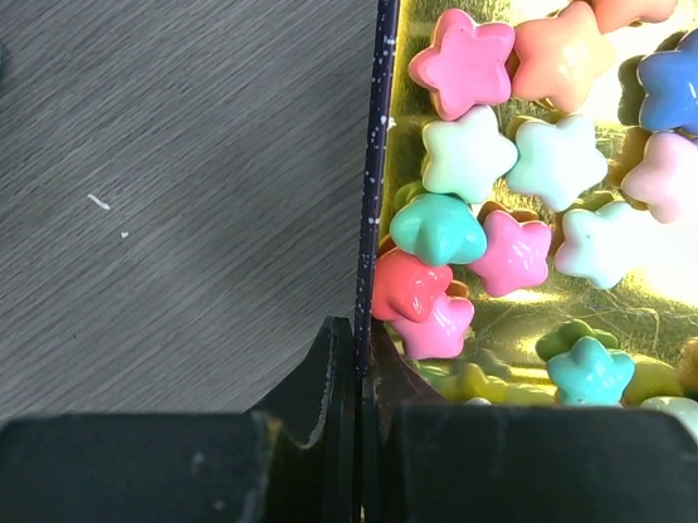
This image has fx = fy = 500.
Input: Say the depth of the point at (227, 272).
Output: The camera is 21.6 centimetres from the point at (227, 272).
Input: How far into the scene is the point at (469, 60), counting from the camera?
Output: About 14.6 centimetres from the camera.
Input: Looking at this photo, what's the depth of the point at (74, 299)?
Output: Estimated at 21.7 centimetres.
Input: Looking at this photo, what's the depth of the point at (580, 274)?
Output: That's 16.7 centimetres.
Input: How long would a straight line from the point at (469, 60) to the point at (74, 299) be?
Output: I'd say 18.7 centimetres.
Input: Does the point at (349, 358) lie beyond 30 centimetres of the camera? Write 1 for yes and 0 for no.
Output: 0
